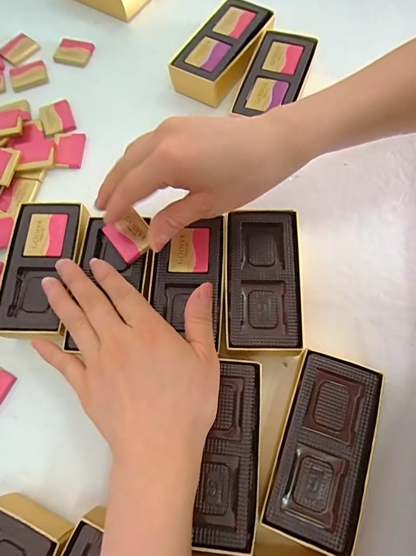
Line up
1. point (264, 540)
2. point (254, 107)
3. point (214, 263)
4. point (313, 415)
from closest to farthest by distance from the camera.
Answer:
point (264, 540) < point (313, 415) < point (214, 263) < point (254, 107)

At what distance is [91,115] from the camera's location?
1.247 ft

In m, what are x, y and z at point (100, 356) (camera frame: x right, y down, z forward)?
(-0.072, 0.052, 0.238)

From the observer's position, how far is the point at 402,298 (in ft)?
0.962

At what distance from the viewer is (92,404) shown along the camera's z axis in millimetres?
233

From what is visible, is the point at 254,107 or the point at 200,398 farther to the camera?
the point at 254,107

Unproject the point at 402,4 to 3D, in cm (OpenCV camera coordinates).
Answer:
(23.0, -32.2, 42.1)

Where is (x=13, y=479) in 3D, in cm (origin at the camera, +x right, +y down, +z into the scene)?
(-14.5, 14.9, 26.6)

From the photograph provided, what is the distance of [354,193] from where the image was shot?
0.330 metres

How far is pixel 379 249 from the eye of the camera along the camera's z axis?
309mm

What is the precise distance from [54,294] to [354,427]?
0.232m

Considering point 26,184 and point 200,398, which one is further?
point 26,184

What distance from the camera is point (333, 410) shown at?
0.246 metres

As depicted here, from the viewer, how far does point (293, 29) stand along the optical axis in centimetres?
46.1

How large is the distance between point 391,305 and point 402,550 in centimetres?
16.9

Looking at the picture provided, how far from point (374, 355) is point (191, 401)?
0.153 m

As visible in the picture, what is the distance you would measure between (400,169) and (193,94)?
0.219 m

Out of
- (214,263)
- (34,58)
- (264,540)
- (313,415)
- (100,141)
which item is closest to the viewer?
(264,540)

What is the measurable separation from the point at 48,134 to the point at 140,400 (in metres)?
0.297

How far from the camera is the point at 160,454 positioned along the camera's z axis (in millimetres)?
196

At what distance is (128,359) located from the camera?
228 millimetres

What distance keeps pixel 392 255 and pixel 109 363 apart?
0.245 m

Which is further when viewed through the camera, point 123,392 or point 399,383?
point 399,383
